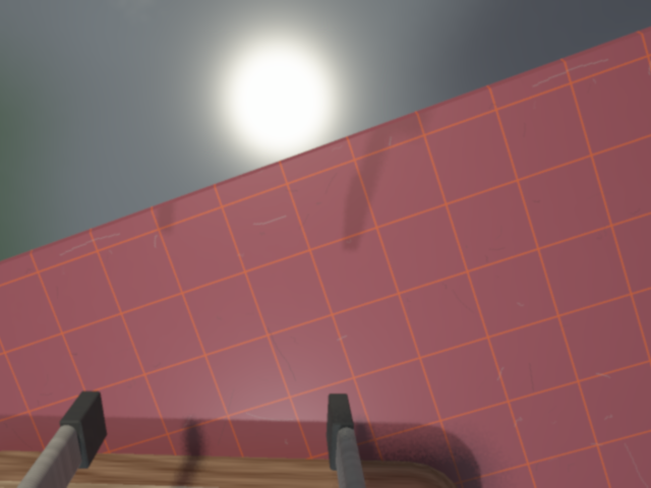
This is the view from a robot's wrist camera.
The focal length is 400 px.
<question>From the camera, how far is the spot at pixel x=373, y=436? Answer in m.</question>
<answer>0.209 m.</answer>
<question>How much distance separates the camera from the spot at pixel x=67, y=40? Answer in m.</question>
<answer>0.936 m.</answer>
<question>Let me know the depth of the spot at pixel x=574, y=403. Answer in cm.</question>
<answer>20.9 cm.</answer>
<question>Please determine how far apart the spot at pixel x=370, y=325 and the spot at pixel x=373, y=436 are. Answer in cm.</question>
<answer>5.9 cm.</answer>
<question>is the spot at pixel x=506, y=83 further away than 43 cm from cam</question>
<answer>No.</answer>
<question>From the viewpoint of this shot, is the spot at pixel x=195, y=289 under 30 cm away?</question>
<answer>Yes.</answer>
